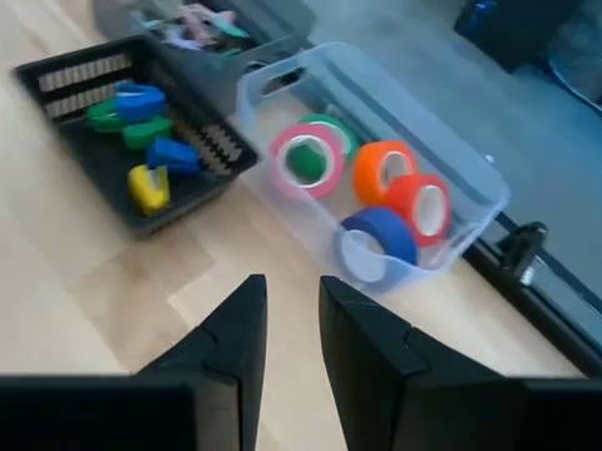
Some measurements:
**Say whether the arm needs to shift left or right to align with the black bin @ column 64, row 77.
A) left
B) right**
A

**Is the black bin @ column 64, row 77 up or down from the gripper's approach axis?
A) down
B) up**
B

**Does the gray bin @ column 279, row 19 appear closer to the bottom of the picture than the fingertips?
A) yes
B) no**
B

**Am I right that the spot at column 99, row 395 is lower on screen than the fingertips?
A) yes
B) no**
A

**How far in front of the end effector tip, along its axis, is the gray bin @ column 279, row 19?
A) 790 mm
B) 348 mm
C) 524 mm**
B

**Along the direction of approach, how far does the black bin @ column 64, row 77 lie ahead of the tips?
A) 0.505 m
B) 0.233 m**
B

